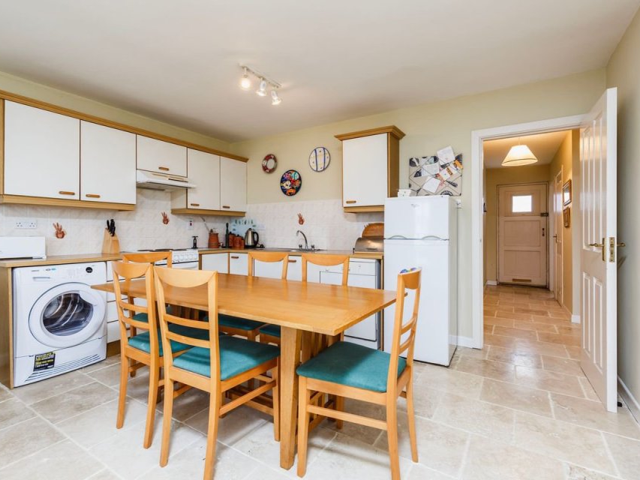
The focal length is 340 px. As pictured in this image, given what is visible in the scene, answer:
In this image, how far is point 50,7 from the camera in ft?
6.60

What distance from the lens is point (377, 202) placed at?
356 centimetres

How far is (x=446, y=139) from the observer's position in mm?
3470

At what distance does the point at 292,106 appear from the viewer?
11.9ft

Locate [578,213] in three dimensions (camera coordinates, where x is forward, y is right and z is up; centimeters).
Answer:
(416, 307, 32)

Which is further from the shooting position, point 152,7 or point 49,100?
point 49,100

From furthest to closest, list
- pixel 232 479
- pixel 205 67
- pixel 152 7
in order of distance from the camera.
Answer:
pixel 205 67
pixel 152 7
pixel 232 479

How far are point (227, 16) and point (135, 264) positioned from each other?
161 cm

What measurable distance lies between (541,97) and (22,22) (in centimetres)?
394

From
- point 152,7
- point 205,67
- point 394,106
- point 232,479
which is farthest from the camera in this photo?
point 394,106

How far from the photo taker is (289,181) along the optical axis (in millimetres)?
4478

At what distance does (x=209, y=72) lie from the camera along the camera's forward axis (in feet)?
9.29

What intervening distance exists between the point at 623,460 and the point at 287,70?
323 centimetres

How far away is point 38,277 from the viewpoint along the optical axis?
8.25 feet

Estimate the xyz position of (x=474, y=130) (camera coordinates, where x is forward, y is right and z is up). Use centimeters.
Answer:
(333, 148, 105)

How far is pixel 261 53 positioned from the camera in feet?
8.43

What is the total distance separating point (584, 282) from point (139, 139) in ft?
13.8

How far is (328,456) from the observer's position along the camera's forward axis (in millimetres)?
1726

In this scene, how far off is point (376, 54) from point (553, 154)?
4.95 metres

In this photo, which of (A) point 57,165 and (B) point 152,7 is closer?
(B) point 152,7

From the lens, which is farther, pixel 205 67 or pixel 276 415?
pixel 205 67

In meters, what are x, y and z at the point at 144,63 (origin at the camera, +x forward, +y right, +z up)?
(2.68, -1.38, 1.39)

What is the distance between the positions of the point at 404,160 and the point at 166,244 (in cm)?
292
